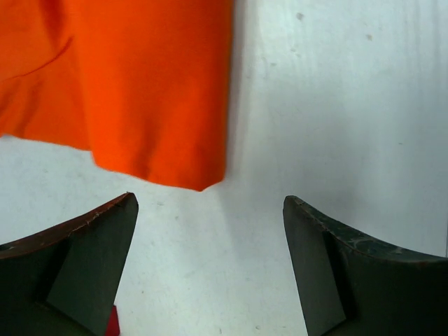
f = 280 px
Q1. Distance from the jaw tips to the orange cloth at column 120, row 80 along the approach axis, in m? Just the number.
A1. 0.058

Q2. is the orange cloth left of the jaws
(Y/N)
A2. Y

